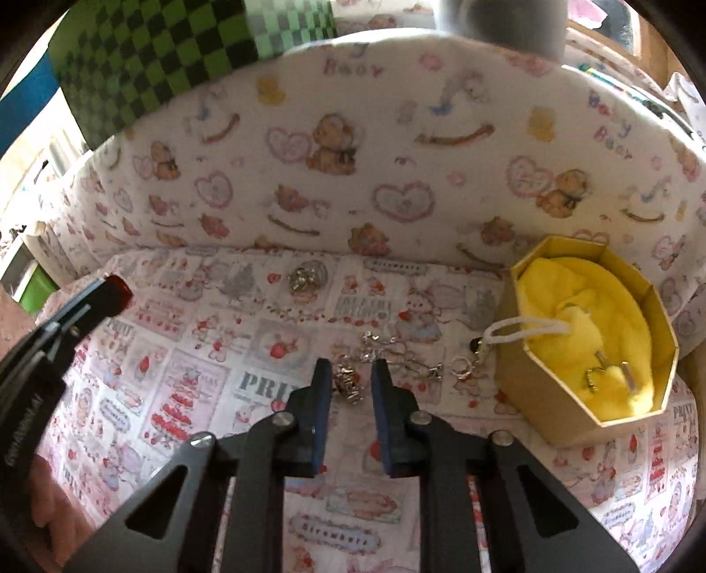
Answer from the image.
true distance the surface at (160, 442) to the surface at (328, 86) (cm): 22.1
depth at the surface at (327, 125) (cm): 11.5
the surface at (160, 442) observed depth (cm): 12.0
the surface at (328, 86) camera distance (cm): 9.7
